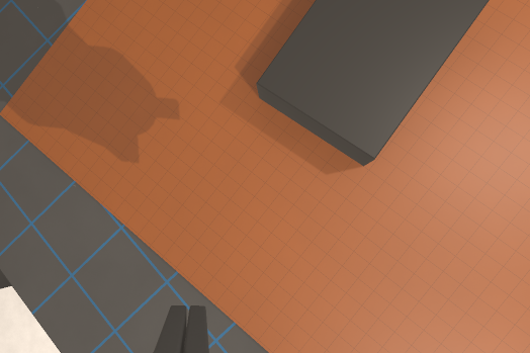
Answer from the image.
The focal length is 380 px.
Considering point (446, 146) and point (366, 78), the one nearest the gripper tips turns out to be point (366, 78).
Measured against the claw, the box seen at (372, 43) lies right.
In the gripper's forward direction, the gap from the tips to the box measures 5 inches.
